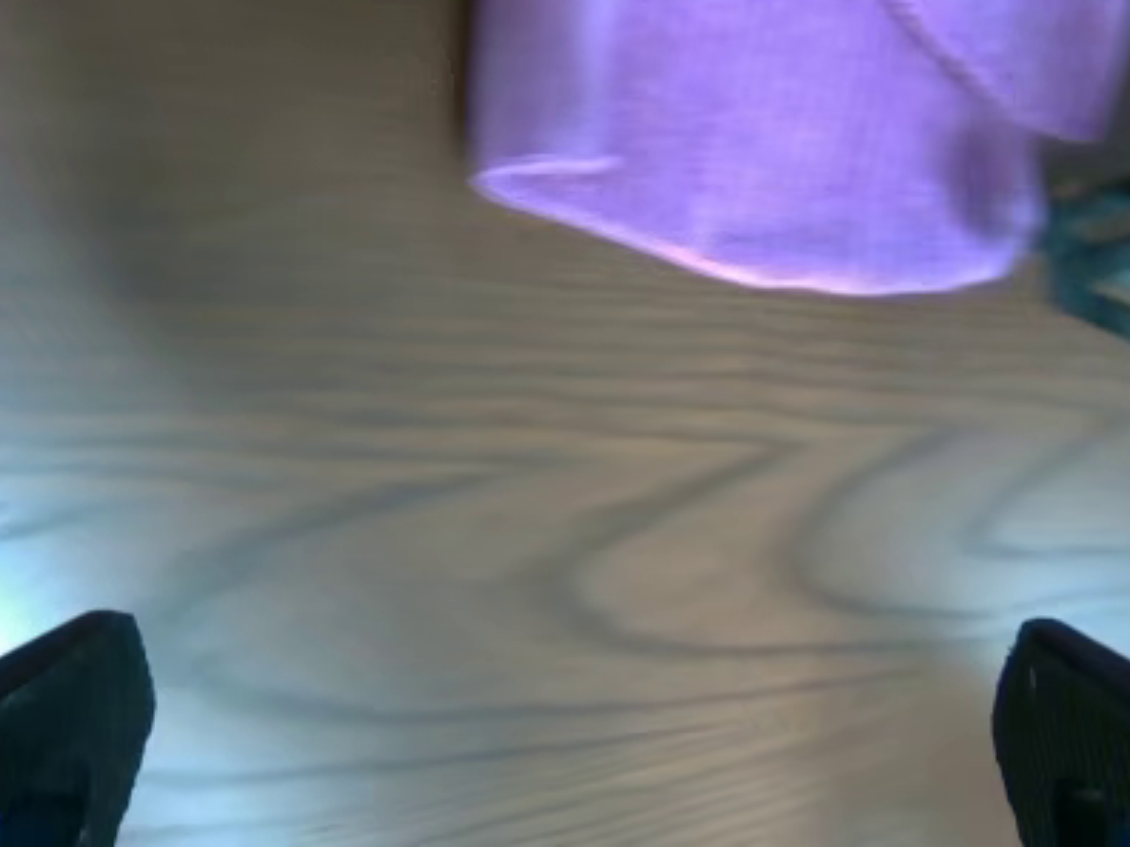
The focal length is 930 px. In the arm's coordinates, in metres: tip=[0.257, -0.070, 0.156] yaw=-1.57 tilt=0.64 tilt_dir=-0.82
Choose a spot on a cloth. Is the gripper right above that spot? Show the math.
Cloth: at (814, 4)
Spot straight below the gripper: (250, 436)
Offset right in the picture ≈ 0.189 m
Offset up in the picture ≈ 0.142 m
Picture right, in the arm's axes = (cos(yaw), sin(yaw)) = (cos(-1.57), sin(-1.57)) = (0.001, -1.000)
Picture up, in the arm's axes = (-sin(yaw), cos(yaw)) = (1.000, 0.001)
Move = offset right × picture right + offset up × picture up = 0.189 × (0.001, -1.000) + 0.142 × (1.000, 0.001) = (0.142, -0.189) m
Goal = tip + move = (0.257, -0.070) + (0.142, -0.189) = (0.399, -0.259) m
Distance to move = √(0.142² + (-0.189)²) = 0.236 m
Lined up (within 0.02 m)? 0.236 ≥ 0.02, so no
